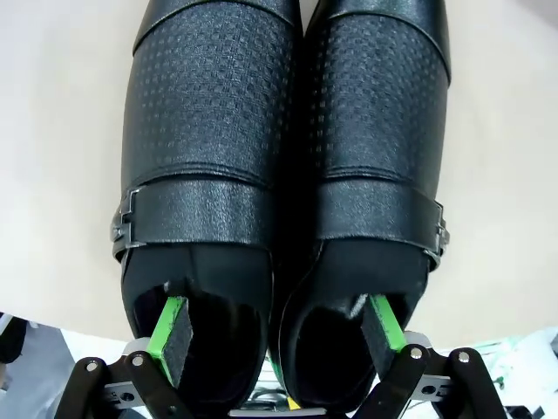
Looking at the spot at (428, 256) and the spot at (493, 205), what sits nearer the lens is the spot at (428, 256).
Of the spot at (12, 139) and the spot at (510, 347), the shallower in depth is the spot at (12, 139).
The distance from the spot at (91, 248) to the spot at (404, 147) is 21.3cm.
